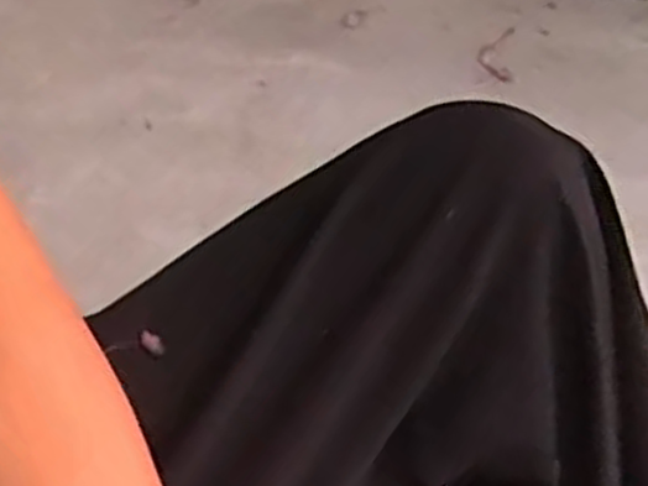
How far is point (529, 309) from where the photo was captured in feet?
1.493

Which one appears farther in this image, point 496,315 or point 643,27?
point 643,27

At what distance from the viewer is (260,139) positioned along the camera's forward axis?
1141mm

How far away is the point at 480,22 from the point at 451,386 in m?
0.964

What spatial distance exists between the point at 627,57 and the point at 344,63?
1.237ft

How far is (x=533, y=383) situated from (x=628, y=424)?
6.0 cm

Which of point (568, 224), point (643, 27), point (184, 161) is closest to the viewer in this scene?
point (568, 224)

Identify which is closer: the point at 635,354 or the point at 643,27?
the point at 635,354

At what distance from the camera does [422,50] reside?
129.7 cm

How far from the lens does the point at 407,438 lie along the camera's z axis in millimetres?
460

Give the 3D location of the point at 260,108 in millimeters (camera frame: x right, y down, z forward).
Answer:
(-80, -169, 1194)

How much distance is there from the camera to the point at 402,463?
464 mm

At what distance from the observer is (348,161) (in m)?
0.470

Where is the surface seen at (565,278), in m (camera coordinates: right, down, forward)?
(0.107, 0.015, 0.449)

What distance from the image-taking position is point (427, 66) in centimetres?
126.9

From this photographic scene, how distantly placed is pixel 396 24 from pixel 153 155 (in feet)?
1.450

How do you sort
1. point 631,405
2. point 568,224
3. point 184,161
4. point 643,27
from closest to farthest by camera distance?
1. point 568,224
2. point 631,405
3. point 184,161
4. point 643,27

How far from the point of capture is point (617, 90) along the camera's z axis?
4.145 ft

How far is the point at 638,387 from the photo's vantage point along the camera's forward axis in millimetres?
486

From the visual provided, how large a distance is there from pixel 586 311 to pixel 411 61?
2.836 ft

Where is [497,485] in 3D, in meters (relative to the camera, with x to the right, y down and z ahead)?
(0.081, 0.114, 0.482)

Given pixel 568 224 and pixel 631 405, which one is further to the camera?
pixel 631 405

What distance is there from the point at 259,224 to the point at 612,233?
0.164 metres
